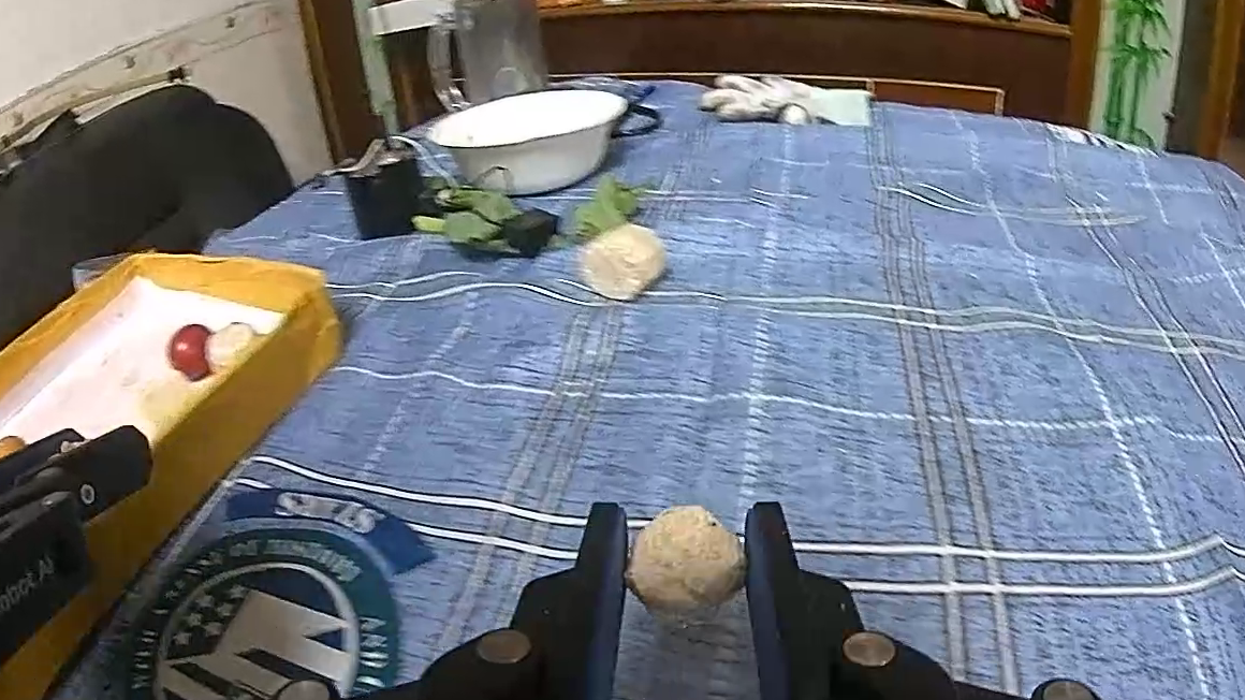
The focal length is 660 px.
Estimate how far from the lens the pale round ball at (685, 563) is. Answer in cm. 10.9 cm.
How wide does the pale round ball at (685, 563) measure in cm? 1.9 cm.
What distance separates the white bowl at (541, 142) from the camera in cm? 42.9 cm.
